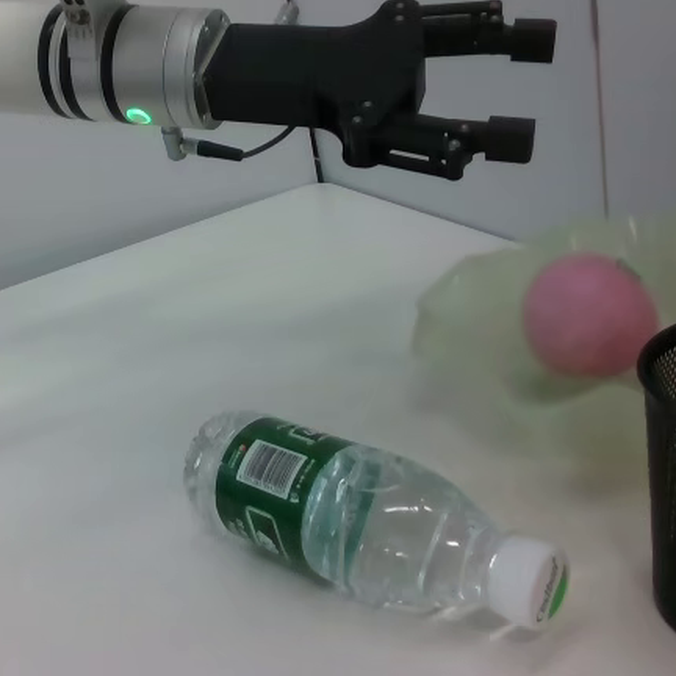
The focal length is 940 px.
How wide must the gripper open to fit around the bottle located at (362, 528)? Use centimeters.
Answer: 6
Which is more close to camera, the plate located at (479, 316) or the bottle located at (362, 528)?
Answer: bottle
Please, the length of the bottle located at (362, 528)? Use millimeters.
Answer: 185
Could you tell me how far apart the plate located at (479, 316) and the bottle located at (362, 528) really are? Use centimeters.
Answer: 22
